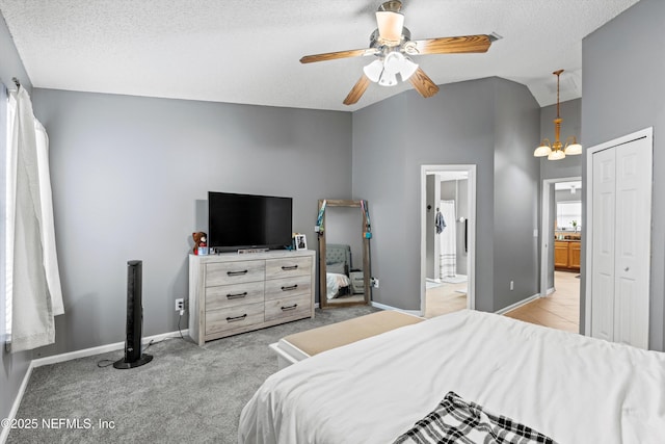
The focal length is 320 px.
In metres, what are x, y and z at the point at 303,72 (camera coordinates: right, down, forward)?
(-0.29, -1.51, 3.28)

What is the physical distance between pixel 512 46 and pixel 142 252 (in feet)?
13.7

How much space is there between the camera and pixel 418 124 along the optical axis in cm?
409

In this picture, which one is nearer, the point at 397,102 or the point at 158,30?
the point at 158,30

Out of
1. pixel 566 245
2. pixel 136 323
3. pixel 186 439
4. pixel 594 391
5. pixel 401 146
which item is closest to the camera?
pixel 594 391

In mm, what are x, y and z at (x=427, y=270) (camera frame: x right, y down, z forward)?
(1920, 986, 6555)

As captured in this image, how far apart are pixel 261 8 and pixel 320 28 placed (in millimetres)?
485

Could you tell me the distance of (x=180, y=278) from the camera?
11.8 feet

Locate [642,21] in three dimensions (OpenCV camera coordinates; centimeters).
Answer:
(225, -146, 236)

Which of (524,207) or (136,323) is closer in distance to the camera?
(136,323)

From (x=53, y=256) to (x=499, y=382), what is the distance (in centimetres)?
339

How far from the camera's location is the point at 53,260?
2.76 meters

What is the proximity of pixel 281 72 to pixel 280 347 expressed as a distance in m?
2.62

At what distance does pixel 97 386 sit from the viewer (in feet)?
8.25

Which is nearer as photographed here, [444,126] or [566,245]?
[444,126]

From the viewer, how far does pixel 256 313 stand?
3609mm

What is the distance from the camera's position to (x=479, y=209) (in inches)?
159

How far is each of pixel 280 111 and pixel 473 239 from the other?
2.96 m

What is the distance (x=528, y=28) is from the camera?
8.82ft

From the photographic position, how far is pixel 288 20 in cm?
238

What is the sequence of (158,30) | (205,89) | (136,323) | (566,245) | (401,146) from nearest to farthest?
(158,30) < (136,323) < (205,89) < (401,146) < (566,245)

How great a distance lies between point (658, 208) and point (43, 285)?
14.2ft

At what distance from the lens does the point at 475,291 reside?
4.04 metres
